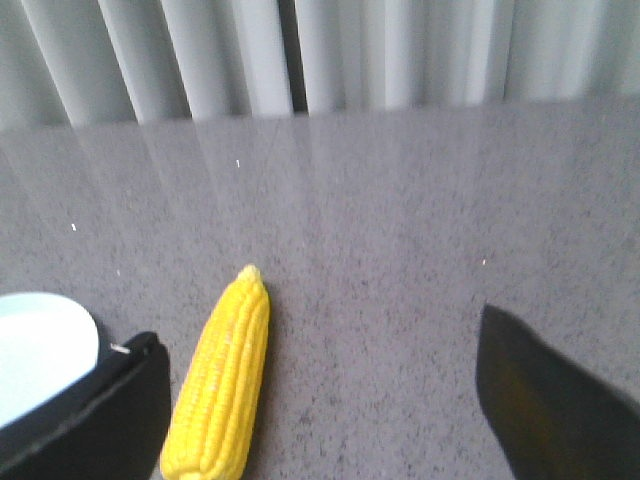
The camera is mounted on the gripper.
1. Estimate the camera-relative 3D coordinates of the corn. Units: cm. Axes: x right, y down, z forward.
(-6.0, 11.7, 27.3)
